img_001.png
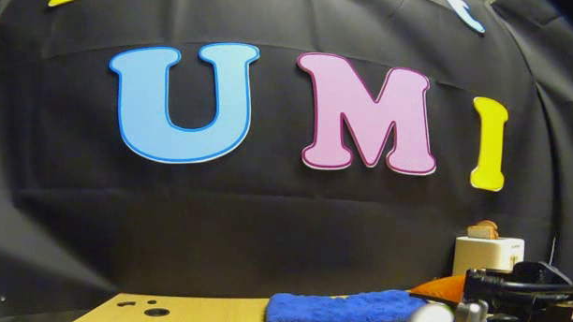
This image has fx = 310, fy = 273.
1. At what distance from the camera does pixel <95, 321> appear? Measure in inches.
15
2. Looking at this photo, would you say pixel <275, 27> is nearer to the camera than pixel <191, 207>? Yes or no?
no
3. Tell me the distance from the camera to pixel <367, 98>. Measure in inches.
29
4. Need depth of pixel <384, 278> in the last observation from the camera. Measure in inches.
27
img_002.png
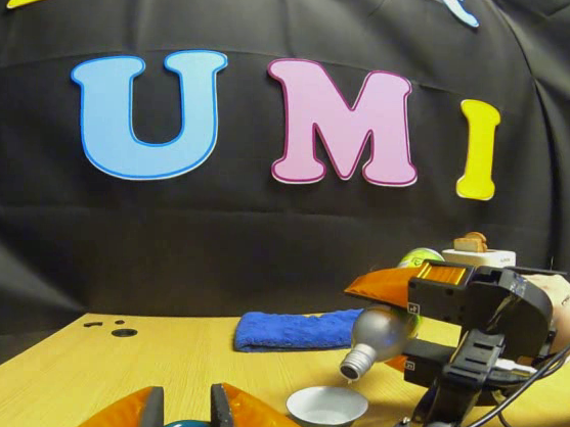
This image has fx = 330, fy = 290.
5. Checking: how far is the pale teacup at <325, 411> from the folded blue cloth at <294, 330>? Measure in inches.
12
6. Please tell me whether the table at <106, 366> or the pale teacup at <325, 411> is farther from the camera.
table
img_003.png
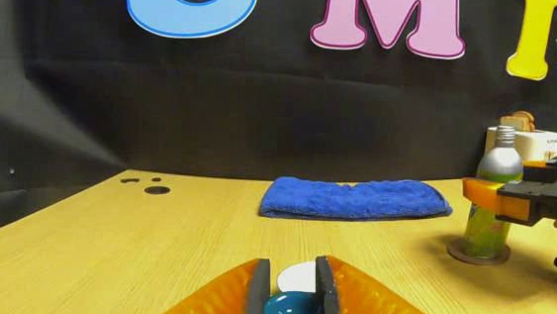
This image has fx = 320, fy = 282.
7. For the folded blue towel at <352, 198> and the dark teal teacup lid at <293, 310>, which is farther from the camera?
folded blue towel
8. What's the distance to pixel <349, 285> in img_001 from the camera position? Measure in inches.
27
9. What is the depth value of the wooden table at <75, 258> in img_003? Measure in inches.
12
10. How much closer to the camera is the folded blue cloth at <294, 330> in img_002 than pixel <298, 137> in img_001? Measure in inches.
4
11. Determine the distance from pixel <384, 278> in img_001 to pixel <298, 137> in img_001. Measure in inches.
18
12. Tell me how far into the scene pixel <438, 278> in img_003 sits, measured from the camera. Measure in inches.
13
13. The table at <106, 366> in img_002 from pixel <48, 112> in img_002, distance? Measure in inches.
24
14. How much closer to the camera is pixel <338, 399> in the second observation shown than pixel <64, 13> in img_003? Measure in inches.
10
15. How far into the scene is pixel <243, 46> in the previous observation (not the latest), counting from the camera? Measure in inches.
26
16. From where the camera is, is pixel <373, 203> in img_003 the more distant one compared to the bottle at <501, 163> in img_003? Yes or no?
yes
